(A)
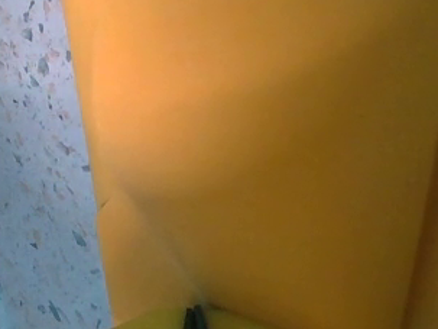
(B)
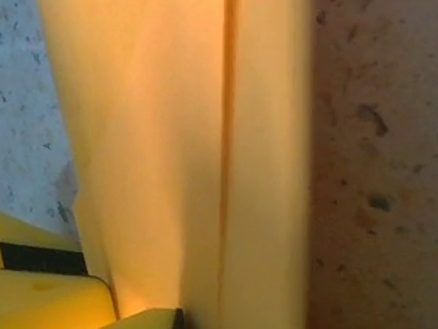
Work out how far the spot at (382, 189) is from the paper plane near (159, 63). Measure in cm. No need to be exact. 4
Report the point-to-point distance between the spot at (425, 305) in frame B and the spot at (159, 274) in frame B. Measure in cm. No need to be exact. 4
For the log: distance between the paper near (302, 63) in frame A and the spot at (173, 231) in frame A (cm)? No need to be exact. 4
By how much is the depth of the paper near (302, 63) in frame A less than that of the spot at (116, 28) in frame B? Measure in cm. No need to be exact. 3
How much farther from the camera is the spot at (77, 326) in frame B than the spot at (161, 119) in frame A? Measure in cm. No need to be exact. 2
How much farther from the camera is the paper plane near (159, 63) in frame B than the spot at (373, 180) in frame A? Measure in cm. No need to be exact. 2
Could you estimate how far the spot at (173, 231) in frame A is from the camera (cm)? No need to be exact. 9
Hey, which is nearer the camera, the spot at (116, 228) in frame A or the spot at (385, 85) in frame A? spot at (385, 85) in frame A
